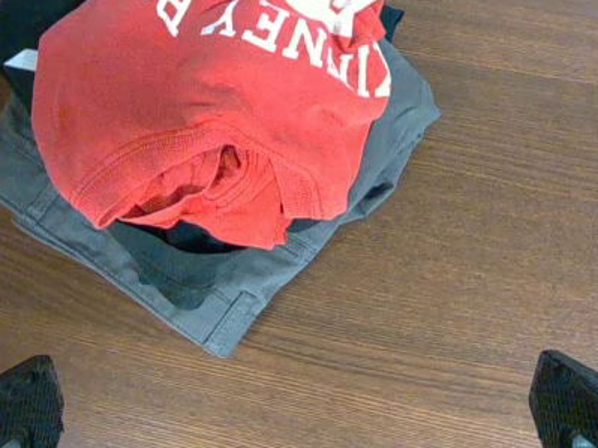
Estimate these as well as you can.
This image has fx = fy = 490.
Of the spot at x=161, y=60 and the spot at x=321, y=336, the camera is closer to the spot at x=161, y=60.
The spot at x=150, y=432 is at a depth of 35.1 centimetres.
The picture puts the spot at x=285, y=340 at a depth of 36.2 centimetres.
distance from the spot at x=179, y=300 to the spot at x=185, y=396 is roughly 7.4 centimetres
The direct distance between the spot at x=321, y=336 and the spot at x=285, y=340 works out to 2.7 centimetres.
